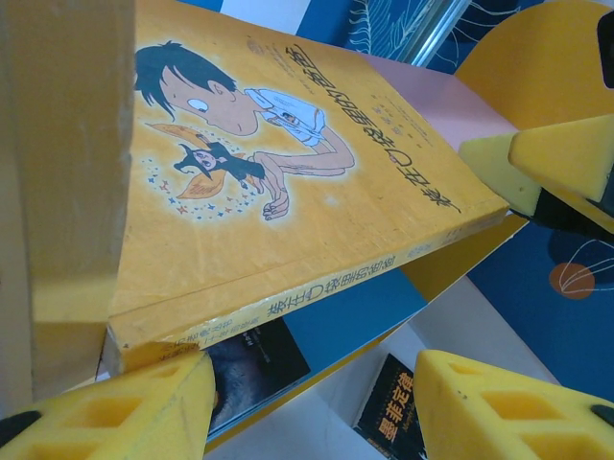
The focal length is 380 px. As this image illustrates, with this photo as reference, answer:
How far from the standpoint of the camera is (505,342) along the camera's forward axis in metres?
0.686

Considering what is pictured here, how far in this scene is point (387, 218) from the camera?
0.482 ft

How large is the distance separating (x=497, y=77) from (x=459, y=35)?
0.854 feet

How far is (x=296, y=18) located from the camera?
509 millimetres

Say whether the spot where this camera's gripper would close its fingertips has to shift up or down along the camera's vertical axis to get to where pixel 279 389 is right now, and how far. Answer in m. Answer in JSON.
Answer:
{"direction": "down", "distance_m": 0.110}

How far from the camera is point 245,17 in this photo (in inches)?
18.32

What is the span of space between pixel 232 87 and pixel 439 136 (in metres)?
0.140

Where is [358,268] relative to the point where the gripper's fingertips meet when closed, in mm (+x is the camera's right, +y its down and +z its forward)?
(15, -22, 31)

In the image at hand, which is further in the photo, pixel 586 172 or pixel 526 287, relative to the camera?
pixel 526 287

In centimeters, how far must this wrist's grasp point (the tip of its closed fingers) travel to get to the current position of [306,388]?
49.8

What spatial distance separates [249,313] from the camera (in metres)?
0.096

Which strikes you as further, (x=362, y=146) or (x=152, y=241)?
(x=362, y=146)

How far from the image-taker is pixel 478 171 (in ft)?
0.746

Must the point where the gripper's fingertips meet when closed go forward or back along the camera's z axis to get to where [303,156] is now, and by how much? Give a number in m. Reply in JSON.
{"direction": "forward", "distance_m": 0.053}

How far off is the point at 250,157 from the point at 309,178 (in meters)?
0.023

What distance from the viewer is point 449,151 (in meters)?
0.227

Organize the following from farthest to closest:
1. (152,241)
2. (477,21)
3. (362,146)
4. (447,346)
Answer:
(447,346) → (477,21) → (362,146) → (152,241)

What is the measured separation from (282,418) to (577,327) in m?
0.487

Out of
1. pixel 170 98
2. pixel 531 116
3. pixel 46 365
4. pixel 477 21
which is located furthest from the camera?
pixel 477 21

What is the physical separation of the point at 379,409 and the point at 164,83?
22.29 inches

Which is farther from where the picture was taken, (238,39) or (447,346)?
(447,346)

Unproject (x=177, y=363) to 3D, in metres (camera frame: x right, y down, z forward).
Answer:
(-0.029, 0.030, 0.083)

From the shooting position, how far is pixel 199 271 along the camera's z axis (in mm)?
92

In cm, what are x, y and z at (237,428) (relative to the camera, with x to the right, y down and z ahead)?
(-8.7, 24.9, 46.7)

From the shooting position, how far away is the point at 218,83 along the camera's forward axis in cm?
15.0

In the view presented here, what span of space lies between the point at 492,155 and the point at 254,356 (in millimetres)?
258

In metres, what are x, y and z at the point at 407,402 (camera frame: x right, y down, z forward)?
(0.159, 0.277, 0.597)
